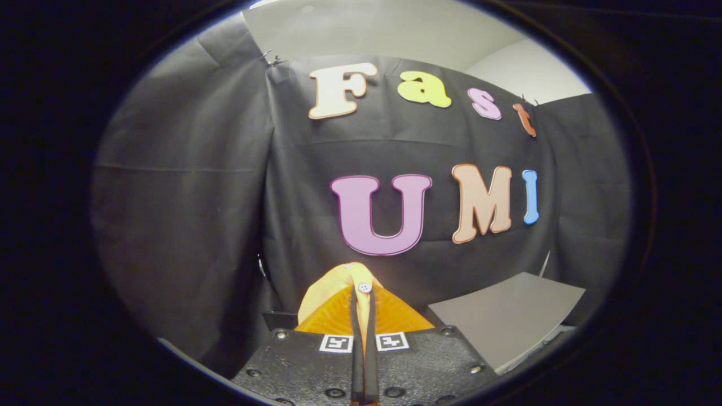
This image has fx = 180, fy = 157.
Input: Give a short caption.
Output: Gripper facing colorful letters on black cloth
Input: From the camera, how far is the surface at (348, 116)?
Output: 21.0 inches
Input: I'm checking: the surface at (285, 157) further than 30 inches from the camera? True or false?
Output: false
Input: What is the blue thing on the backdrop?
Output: It is a blue letter I.
Input: What's the distance from my viewpoint to the spot near (338, 307)?
Output: 3.8 inches
Input: Has the surface at (489, 235) got more than 10 inches of space between it and the camera? True or false?
Output: true
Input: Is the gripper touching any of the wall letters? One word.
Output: No
